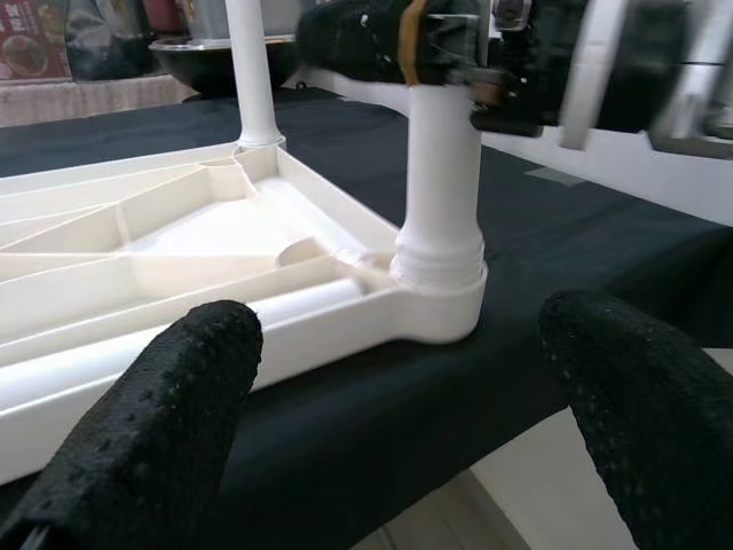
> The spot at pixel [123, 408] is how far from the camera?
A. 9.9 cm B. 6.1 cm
B
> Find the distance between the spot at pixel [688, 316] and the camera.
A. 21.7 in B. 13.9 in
B
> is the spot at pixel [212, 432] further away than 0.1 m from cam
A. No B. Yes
A
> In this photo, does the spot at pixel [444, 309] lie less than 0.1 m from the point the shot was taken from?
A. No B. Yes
A
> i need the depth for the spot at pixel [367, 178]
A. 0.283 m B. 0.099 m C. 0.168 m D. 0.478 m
D
